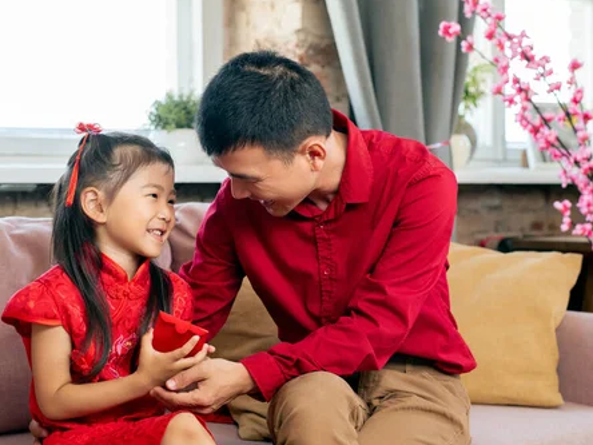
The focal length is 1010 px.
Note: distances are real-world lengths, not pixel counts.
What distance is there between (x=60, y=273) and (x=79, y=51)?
179 cm

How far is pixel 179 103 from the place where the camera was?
325cm

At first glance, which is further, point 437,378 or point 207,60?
point 207,60

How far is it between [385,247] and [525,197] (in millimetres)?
2712

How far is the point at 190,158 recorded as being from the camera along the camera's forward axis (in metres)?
3.27

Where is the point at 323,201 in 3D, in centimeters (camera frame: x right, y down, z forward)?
(5, -4, 194)

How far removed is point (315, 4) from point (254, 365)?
1995 millimetres

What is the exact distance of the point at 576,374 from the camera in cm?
235

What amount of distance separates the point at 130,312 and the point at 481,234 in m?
2.70

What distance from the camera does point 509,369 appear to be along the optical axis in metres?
2.31

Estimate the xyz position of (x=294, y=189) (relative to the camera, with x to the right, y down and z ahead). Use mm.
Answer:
(-4, -59, 1792)

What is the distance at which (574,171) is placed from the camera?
2.48 meters

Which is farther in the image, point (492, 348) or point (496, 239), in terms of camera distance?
point (496, 239)

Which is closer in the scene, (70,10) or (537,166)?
(70,10)

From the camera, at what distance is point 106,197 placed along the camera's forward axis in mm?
1799

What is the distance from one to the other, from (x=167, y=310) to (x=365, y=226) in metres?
0.41

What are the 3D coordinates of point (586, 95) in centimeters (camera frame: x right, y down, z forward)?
(149, -65, 514)

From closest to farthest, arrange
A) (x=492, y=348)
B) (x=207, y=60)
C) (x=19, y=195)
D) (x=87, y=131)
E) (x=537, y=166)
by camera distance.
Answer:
(x=87, y=131)
(x=492, y=348)
(x=19, y=195)
(x=207, y=60)
(x=537, y=166)

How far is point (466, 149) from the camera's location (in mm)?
3986

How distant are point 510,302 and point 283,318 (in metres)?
0.63

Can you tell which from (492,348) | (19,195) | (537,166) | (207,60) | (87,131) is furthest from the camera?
(537,166)

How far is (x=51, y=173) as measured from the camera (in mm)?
2867

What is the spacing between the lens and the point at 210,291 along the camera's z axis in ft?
6.70
